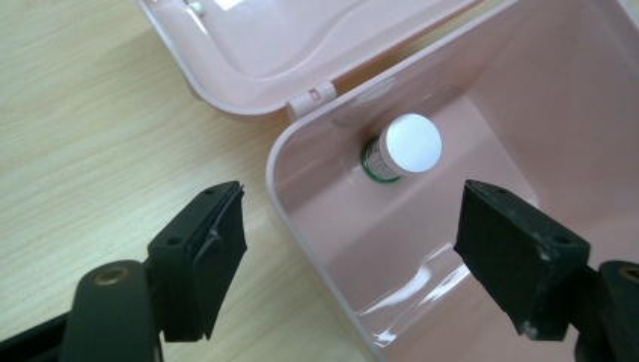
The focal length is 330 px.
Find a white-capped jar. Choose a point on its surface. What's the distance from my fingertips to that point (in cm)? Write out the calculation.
Where the fingertips would meet: at (347, 202), depth ≈ 11.4 cm
White-capped jar: at (400, 154), depth ≈ 21.1 cm
Forward = object depth − fingertip depth = 21.1 − 11.4 = 9.7 cm
Right of the fingertips ≈ 4.2 cm
Down from the fingertips ≈ -2.5 cm
Straight-line distance = √(forward² + right² + down²) = √(9.7² + 4.2² + (-2.5)²) = 10.9 cm
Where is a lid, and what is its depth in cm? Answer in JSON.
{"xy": [259, 50], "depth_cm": 16.7}
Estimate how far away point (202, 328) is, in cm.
7.2
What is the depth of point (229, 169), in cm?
24.7
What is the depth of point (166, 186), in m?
0.236
